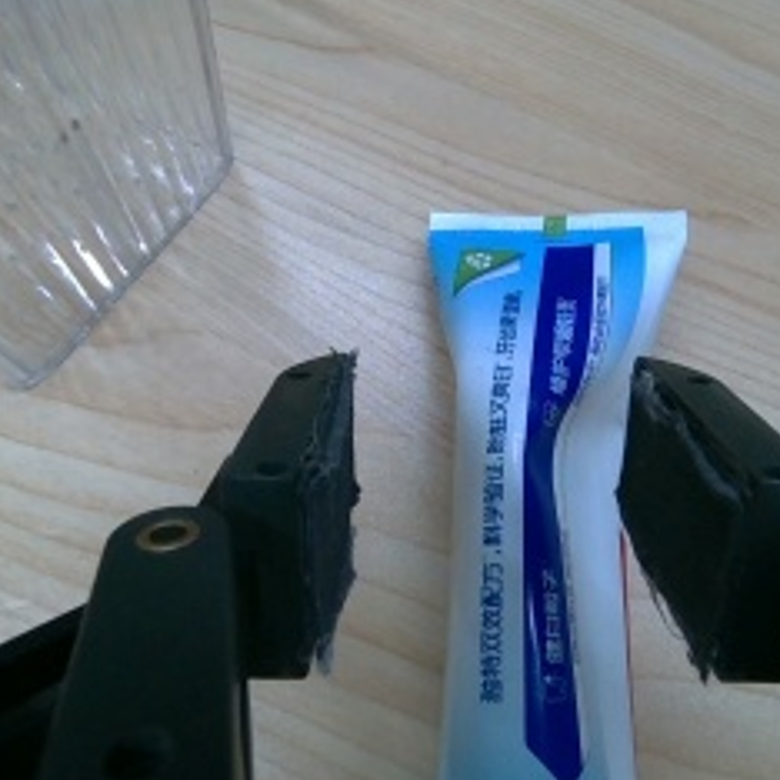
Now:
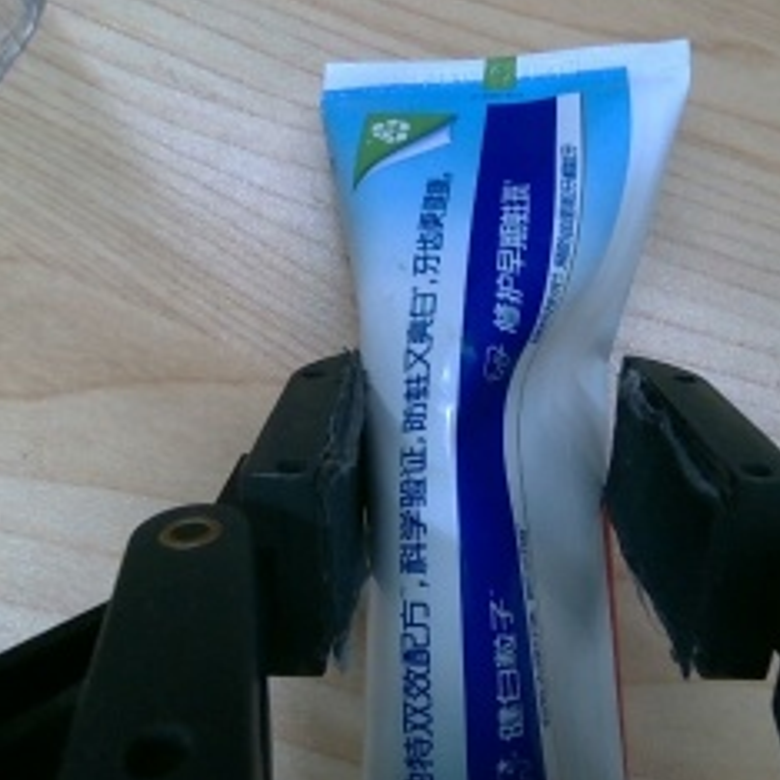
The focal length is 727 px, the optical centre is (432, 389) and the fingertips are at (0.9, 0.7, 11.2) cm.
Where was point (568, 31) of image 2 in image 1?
[601, 199]
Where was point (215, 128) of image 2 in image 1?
[347, 251]
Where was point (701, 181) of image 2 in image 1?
[697, 309]
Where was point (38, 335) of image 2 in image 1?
[210, 386]
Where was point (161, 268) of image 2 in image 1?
[302, 346]
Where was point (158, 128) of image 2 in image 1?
[307, 249]
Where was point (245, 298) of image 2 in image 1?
[361, 371]
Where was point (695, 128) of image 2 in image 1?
[693, 271]
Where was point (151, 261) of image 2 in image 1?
[296, 341]
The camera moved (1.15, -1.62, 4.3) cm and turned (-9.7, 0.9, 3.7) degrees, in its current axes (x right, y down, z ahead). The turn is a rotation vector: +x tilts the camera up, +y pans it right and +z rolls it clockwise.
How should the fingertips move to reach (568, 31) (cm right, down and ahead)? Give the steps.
Match in image 1: (601, 199)
Lens distortion: small
With the camera's turn undone = (601, 199) rotated by (9.7, -0.9, -3.7) degrees = (582, 50)
Shift in y = 50 - 31 = 19 px
Pixels from centre = 50 - 389 = -339 px
Depth = (focal length × move down - pixels from centre × move ahead) / shift = (727 × (-1.62) - (-339) × 4.3) / 19 = (-1177.74 - (-1457.7)) / 19 = 279.96 / 19 = 14.7 cm
Right of the camera = (x - centre x) × depth / focal length = (568 - 432) × 14.7 / 727 = 2.7 cm
Down from the camera = (y - centre y) × depth / focal length = (31 - 389) × 14.7 / 727 = -7.2 cm
Offset = (right, down, depth) - fingertips = (2.7, -7.2, 14.7) - (0.9, 0.7, 11.2) = (1.8, -7.9, 3.5) cm
Would closing now pinch that exact spot? no
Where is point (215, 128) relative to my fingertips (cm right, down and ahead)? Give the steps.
Match in image 1: (347, 251)
Lens distortion: small
With the camera's turn undone = (347, 251) rotated by (9.7, -0.9, -3.7) degrees = (318, 124)
Shift in x = 318 - 215 = 103 px
Pixels from centre = 318 - 432 = -114 px
Depth = (focal length × move right - pixels from centre × move ahead) / shift = (727 × 1.15 - (-114) × 4.3) / 103 = (836.05 - (-490.2)) / 103 = 1326.25 / 103 = 12.9 cm
Right of the camera = (x - centre x) × depth / focal length = (215 - 432) × 12.9 / 727 = -3.9 cm
Down from the camera = (y - centre y) × depth / focal length = (128 - 389) × 12.9 / 727 = -4.6 cm
Offset = (right, down, depth) - fingertips = (-3.9, -4.6, 12.9) - (0.9, 0.7, 11.2) = (-4.8, -5.3, 1.7) cm
Would closing now pinch that exact spot? no
